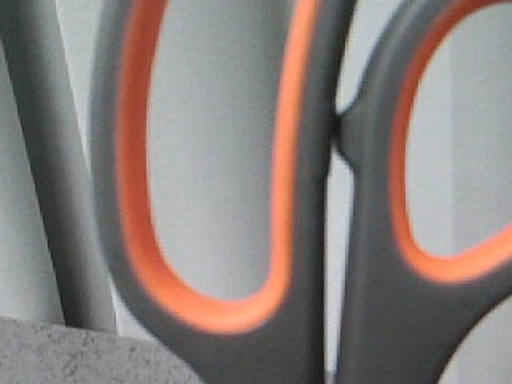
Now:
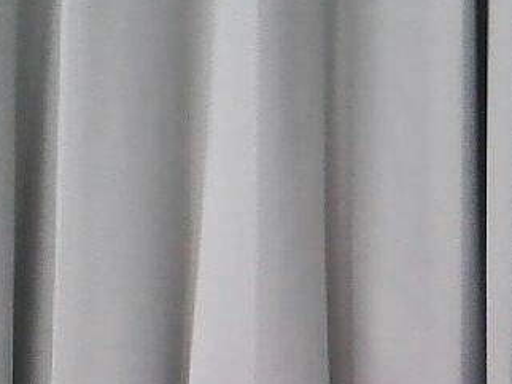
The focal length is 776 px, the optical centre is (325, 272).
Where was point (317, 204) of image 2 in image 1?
out of view
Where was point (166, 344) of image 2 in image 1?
[257, 46]
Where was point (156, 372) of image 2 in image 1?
[248, 95]
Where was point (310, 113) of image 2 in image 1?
out of view
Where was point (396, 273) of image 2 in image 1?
out of view
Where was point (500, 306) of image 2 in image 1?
out of view
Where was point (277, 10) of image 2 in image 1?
out of view
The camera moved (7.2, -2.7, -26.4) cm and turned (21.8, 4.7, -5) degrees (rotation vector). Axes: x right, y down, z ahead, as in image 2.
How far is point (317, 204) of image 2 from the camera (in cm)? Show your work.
Match in image 1: out of view, so can't triangulate
Depth ≈ 59.0 cm
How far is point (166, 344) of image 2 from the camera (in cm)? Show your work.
Match in image 1: (257, 46)
Lens distortion: small
Corrected for the turn = (257, 46) rotated by (-21.8, -4.7, 5) degrees = (202, 339)
Disparity in x = 202 - 166 = 36 px
Pixels from centre = 202 - 325 = -123 px
Depth = (focal length · move right - pixels from centre · move ahead) / disparity = (776 · 7.2 - (-123) · (-26.4)) / 36 = (5587.2 - 3247.2) / 36 = 2340 / 36 = 65.0 cm
